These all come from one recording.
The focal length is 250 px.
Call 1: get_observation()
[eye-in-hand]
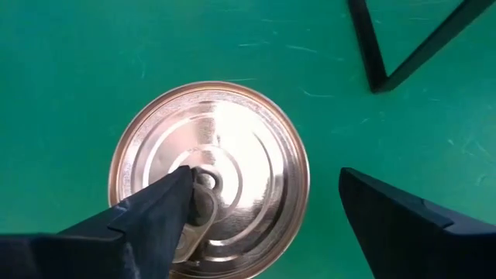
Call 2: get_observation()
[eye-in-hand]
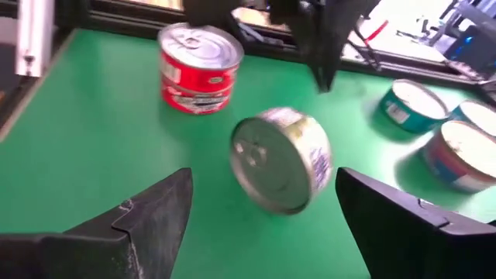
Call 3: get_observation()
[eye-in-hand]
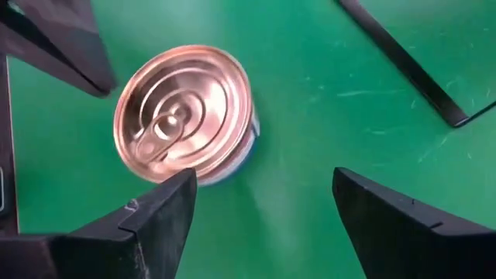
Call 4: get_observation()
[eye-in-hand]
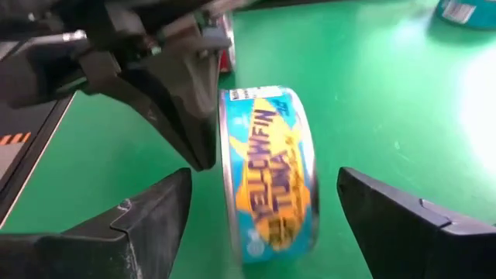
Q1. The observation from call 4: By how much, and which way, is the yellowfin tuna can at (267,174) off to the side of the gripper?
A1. Looks like 0.002 m to the left.

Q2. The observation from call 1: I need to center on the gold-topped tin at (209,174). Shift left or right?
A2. From what I can see, left.

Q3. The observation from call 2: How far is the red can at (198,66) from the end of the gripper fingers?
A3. Around 0.163 m, I'd say.

